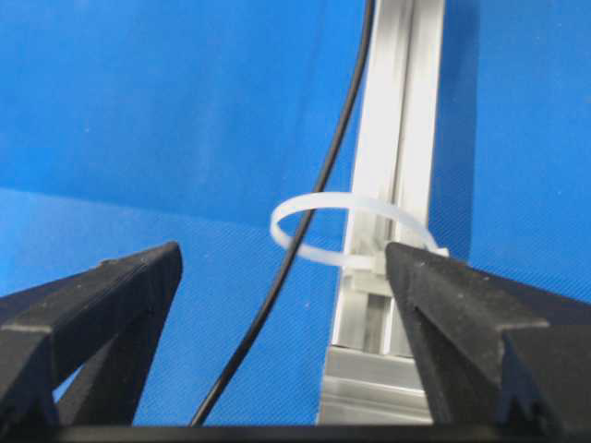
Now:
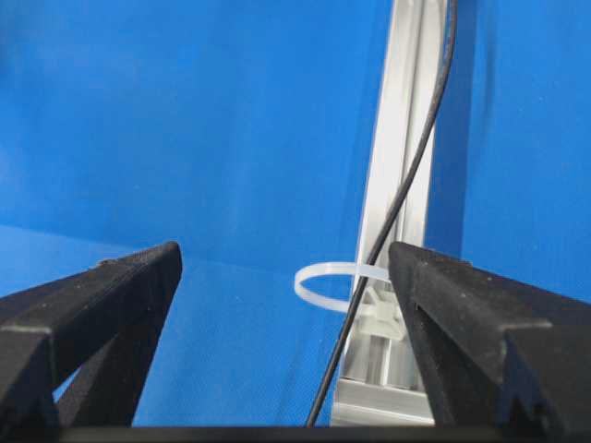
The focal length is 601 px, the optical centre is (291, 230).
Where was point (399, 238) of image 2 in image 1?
[400, 177]
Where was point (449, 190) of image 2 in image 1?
[457, 126]
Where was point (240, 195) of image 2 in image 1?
[210, 135]
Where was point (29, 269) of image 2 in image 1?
out of view
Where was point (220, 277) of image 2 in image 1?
[186, 231]
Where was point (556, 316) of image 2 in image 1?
on the gripper
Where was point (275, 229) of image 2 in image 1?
[252, 174]
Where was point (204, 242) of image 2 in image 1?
[167, 190]
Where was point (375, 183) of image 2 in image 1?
[370, 112]
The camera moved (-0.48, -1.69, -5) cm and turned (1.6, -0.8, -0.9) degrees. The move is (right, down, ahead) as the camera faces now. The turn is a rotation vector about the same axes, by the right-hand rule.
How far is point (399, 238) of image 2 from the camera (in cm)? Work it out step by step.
In image 1: (400, 177)
Lens distortion: small
With the camera's turn undone = (400, 177) rotated by (-1.6, 0.8, 0.9) degrees = (409, 196)
Parallax in y = 196 - 238 = -42 px
Pixels from centre = 196 - 230 = -34 px
Depth = (focal length × move down - pixels from centre × move ahead) / parallax = (601 × (-1.69) - (-34) × (-5)) / (-42) = (-1015.69 - 170) / (-42) = -1185.69 / (-42) = 28.2 cm
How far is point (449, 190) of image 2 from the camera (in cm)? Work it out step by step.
In image 1: (457, 126)
Lens distortion: small
With the camera's turn undone = (457, 126) rotated by (-1.6, 0.8, 0.9) degrees = (467, 146)
Parallax in y = 146 - 190 = -44 px
Pixels from centre = 146 - 230 = -84 px
Depth = (focal length × move down - pixels from centre × move ahead) / parallax = (601 × (-1.69) - (-84) × (-5)) / (-44) = (-1015.69 - 420) / (-44) = -1435.69 / (-44) = 32.6 cm
